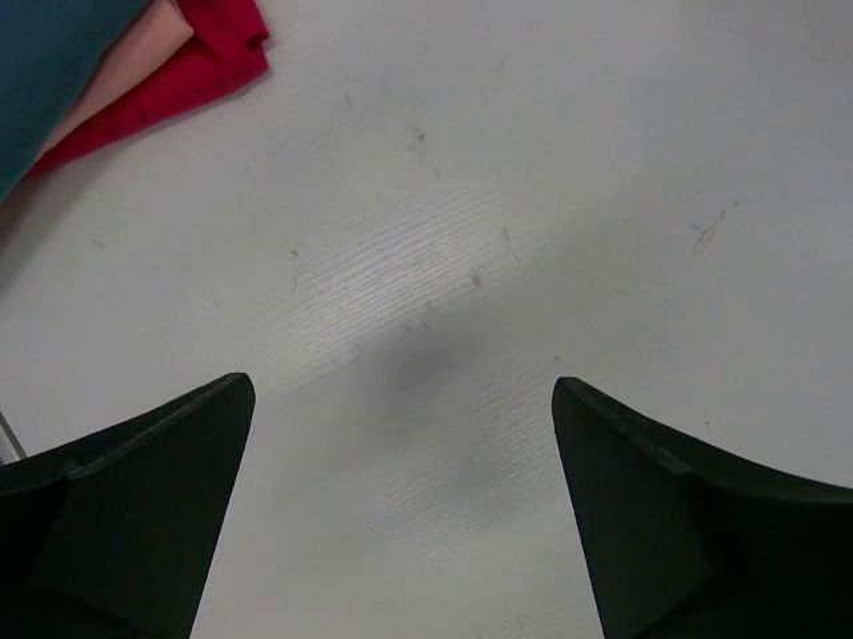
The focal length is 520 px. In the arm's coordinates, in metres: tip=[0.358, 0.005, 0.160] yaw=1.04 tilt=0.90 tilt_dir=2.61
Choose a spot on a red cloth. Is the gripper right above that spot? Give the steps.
Red cloth: at (223, 56)
Going straight down, the gripper lands at: (413, 362)
Gap right in the picture ≈ -0.098 m
Gap up in the picture ≈ 0.158 m
Picture right, in the arm's axes = (cos(yaw), sin(yaw)) = (cos(1.04), sin(1.04)) = (0.506, 0.862)
Picture up, in the arm's axes = (-sin(yaw), cos(yaw)) = (-0.862, 0.506)
Move = gap right × picture right + gap up × picture up = -0.098 × (0.506, 0.862) + 0.158 × (-0.862, 0.506) = (-0.186, -0.005) m
New position = tip + move = (0.358, 0.005) + (-0.186, -0.005) = (0.172, 0.000) m
Length of the move = √((-0.186)² + (-0.005)²) = 0.186 m
Lined up (within 0.02 m)? 0.186 ≥ 0.02, so no
